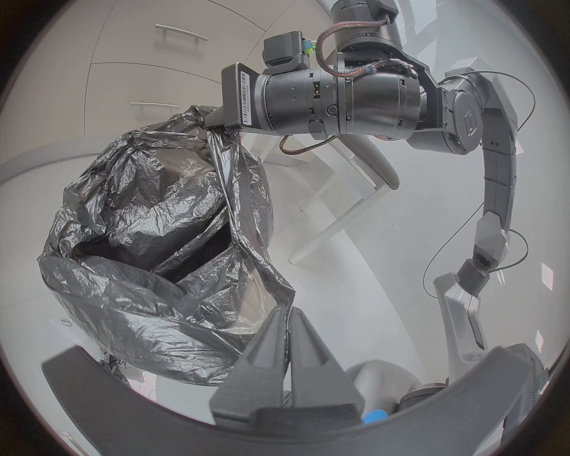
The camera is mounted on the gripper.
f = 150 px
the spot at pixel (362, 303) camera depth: 70.3 cm
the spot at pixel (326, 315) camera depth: 53.1 cm
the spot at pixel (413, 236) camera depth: 77.1 cm
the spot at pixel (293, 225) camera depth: 73.1 cm
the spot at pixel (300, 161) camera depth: 113.9 cm
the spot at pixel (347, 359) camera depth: 45.3 cm
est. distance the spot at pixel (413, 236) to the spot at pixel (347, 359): 78.5 cm
